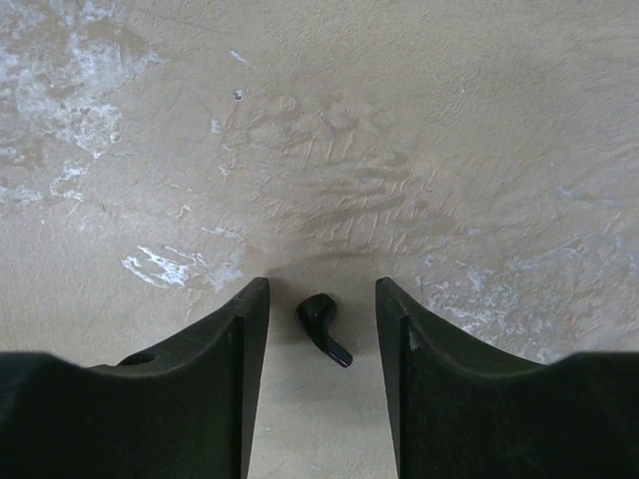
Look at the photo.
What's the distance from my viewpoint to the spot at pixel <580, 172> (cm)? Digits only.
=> 14.9
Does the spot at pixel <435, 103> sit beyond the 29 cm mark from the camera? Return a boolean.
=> false
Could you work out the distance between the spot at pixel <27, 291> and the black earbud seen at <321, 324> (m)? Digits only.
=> 0.116
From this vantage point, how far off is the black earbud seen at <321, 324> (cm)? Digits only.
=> 15.2
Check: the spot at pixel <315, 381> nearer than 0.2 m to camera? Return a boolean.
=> true
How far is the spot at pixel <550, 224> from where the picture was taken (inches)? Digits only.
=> 6.0
